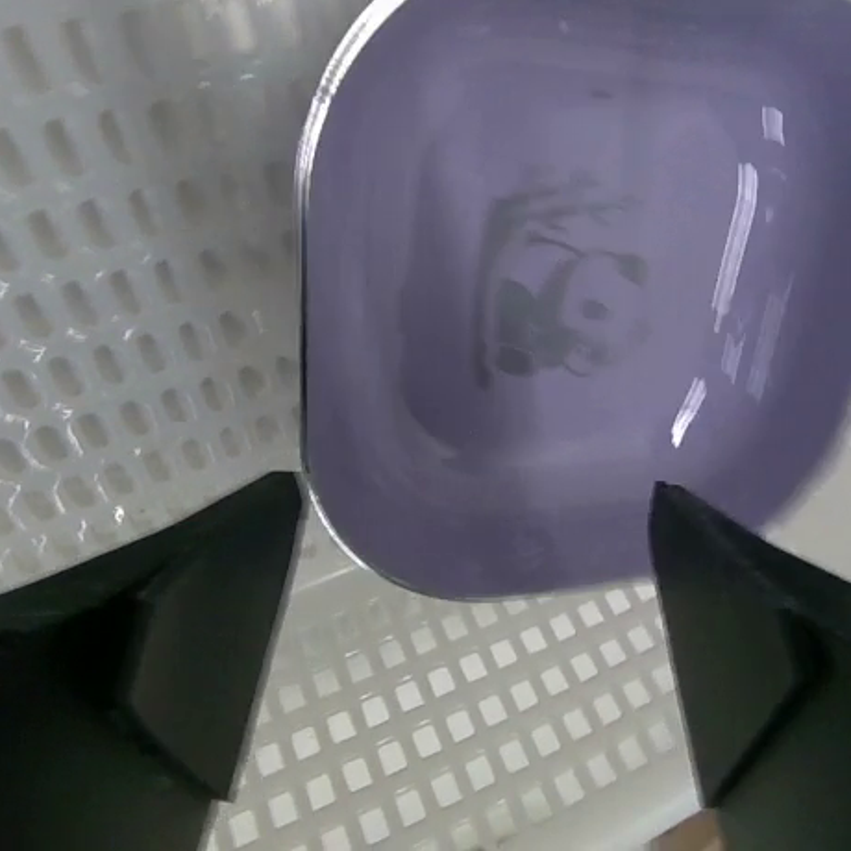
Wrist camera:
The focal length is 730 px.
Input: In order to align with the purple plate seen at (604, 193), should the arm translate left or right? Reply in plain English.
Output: The answer is right.
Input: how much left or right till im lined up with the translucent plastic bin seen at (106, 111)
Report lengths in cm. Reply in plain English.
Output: That's 7.0 centimetres left.
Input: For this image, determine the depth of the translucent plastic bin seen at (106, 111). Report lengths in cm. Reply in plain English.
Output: Somewhere near 13.8 centimetres.
